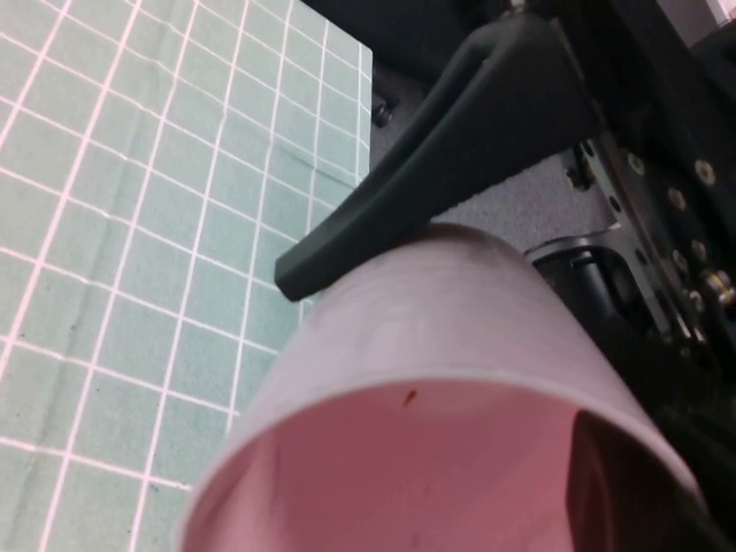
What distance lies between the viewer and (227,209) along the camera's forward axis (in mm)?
381

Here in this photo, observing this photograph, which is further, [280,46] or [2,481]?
[280,46]

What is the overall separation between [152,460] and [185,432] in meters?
0.020

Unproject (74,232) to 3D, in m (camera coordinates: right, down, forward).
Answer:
(-0.132, -0.023, 0.314)

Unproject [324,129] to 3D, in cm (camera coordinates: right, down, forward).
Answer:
(-3.0, -10.2, 46.2)

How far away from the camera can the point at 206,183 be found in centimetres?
38.1

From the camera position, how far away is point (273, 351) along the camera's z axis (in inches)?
13.97

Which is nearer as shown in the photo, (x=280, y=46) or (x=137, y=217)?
(x=137, y=217)

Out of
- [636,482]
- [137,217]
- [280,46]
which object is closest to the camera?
[636,482]

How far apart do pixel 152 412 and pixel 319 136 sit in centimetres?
22.5

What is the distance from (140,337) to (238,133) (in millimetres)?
156

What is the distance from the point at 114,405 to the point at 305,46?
30.6 centimetres

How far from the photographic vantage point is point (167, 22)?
43.0cm

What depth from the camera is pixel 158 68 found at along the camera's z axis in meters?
0.404

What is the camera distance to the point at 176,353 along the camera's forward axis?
1.047 ft

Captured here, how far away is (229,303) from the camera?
0.352 meters

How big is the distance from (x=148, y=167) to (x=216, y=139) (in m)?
0.054

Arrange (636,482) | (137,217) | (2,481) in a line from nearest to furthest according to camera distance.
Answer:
(636,482)
(2,481)
(137,217)

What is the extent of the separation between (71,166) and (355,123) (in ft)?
0.684

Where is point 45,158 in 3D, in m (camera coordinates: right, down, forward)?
(-0.149, -0.057, 0.323)

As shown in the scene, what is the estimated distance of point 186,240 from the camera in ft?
1.160

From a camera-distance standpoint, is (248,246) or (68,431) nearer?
(68,431)

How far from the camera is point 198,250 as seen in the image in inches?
13.98
